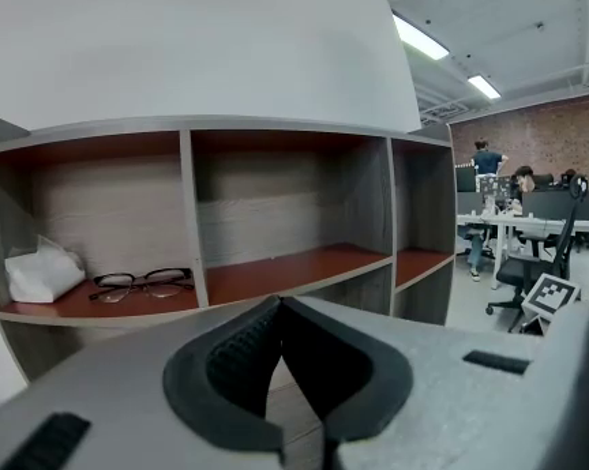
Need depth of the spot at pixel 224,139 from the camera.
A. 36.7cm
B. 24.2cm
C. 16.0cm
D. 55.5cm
B.
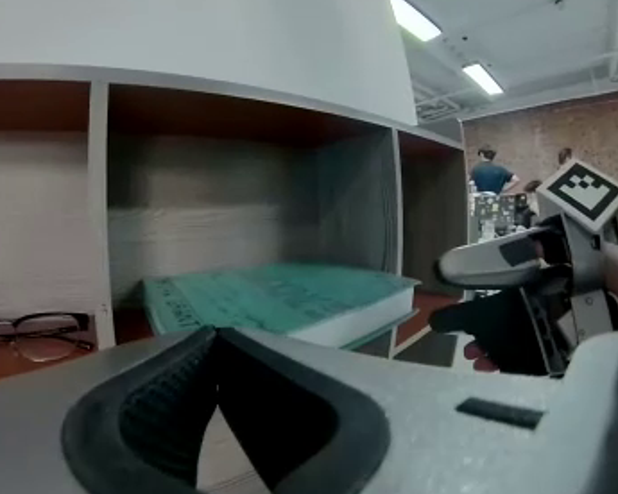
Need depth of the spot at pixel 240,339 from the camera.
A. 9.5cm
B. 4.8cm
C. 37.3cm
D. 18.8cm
A.
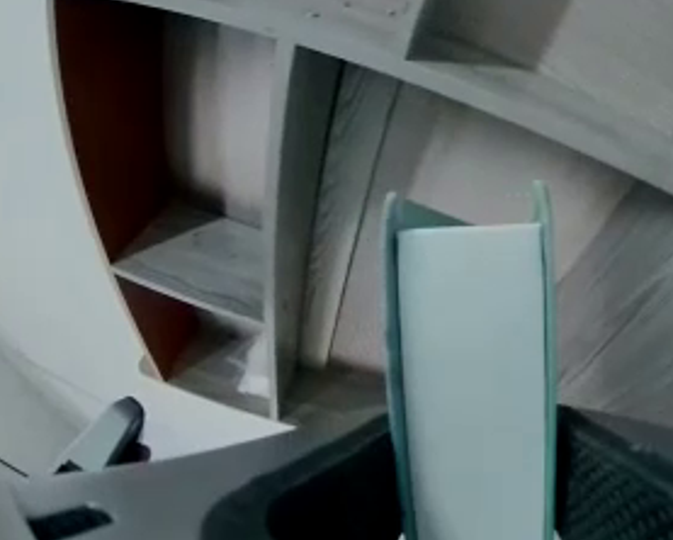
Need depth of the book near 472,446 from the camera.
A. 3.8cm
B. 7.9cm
B.
